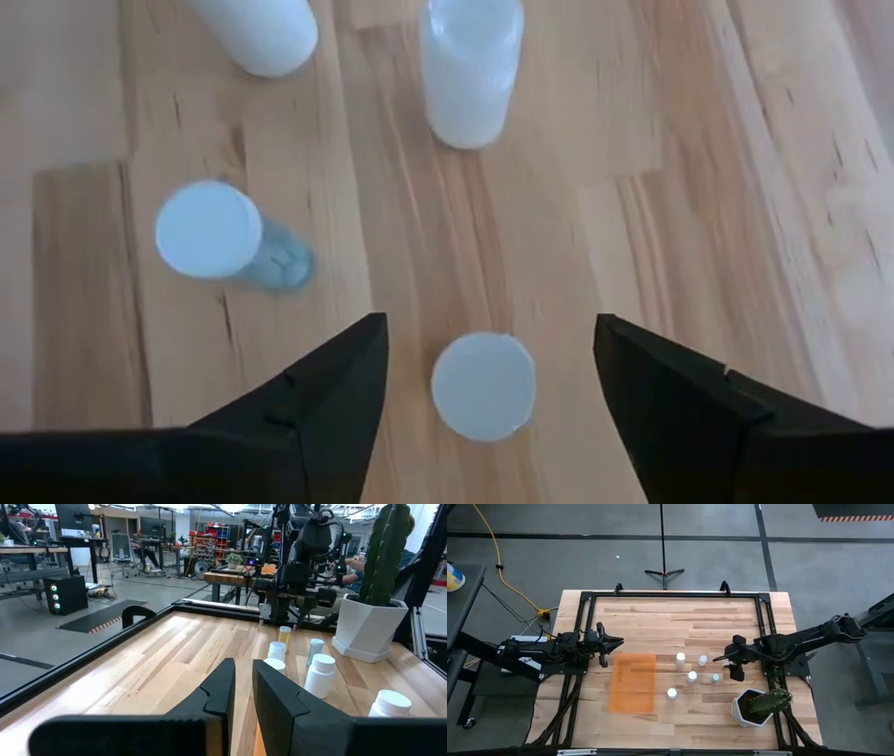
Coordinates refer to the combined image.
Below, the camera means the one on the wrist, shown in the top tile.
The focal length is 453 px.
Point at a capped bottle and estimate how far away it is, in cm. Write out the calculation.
Position in the image: (481, 386)
Opposite edges: (482, 332), (482, 441)
Size in pixels = 441 - 332 = 109 px
True size ~ 2.6 cm
Depth = focal length * true size / size in pixels = 453 * 2.6 / 109 = 10.8 cm
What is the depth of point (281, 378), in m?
0.07
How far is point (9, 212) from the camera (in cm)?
17.9
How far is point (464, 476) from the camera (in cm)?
16.0
